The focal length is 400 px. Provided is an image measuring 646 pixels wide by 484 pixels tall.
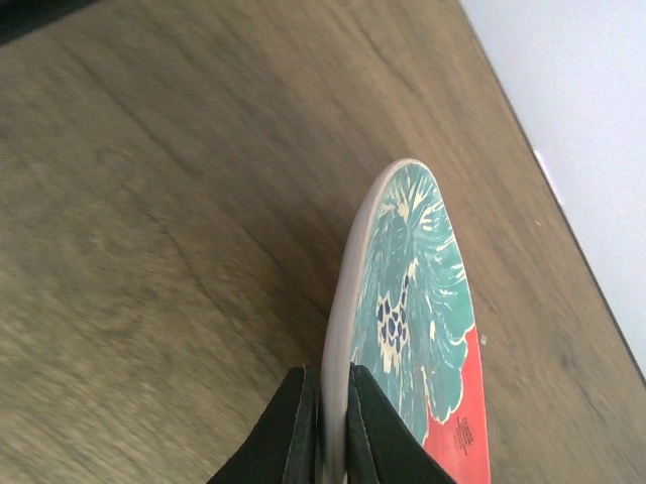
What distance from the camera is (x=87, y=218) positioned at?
14.4 cm

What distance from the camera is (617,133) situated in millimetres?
307

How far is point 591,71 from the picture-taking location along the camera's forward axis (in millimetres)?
287

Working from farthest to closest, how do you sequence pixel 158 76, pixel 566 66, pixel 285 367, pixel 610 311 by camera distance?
pixel 610 311
pixel 566 66
pixel 285 367
pixel 158 76

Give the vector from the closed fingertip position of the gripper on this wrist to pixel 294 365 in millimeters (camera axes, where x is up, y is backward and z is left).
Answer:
(-23, -94, 16)

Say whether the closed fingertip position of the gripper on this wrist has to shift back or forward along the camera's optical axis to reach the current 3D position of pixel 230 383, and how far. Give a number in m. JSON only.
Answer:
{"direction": "forward", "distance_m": 0.076}

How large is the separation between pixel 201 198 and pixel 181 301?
0.146 ft

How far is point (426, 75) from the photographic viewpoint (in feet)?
0.84

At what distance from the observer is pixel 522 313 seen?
1.001 feet

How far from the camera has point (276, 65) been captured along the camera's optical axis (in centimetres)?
19.3

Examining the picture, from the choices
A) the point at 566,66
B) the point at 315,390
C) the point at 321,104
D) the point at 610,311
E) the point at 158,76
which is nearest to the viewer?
the point at 315,390

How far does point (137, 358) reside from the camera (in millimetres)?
151

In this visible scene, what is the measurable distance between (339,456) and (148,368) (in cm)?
10.8

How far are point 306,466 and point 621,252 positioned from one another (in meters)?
0.43

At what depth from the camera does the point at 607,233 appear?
0.38m

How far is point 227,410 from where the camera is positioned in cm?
17.0

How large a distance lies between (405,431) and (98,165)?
143 mm

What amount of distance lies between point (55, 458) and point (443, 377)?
0.554ft

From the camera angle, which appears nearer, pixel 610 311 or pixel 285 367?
pixel 285 367

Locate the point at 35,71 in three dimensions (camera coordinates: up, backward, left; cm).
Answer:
(6.2, -13.8, 10.3)

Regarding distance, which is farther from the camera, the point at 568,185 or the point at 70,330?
the point at 568,185

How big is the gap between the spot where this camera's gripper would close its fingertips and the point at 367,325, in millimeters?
45

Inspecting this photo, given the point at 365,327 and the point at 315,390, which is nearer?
the point at 315,390

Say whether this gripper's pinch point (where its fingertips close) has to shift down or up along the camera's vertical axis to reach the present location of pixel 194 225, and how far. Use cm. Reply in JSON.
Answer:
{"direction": "up", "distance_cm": 4.3}

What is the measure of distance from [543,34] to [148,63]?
0.917 ft

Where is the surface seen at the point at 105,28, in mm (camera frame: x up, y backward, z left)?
(84, -151, 86)

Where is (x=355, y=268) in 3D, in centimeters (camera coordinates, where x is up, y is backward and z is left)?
(-0.6, -9.8, -0.7)
